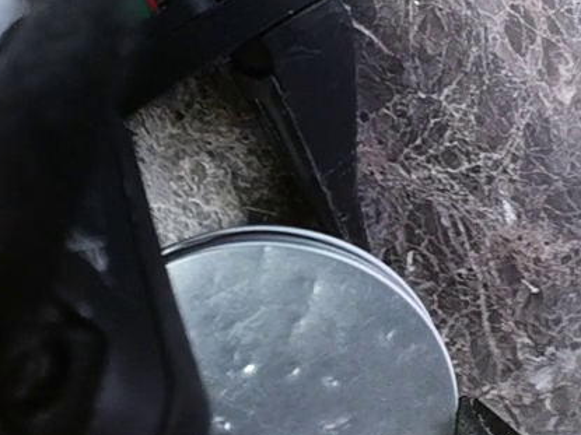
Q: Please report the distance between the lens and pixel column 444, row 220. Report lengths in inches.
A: Its depth is about 6.2 inches.
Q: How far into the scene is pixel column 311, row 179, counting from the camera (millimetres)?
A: The depth is 104 millimetres.
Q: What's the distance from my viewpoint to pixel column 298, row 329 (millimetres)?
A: Depth: 88 millimetres.
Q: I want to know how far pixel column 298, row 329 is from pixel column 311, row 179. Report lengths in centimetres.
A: That's roughly 3.4 centimetres.
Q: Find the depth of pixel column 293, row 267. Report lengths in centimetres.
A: Around 8.7 centimetres.
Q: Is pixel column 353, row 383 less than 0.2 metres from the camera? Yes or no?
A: yes
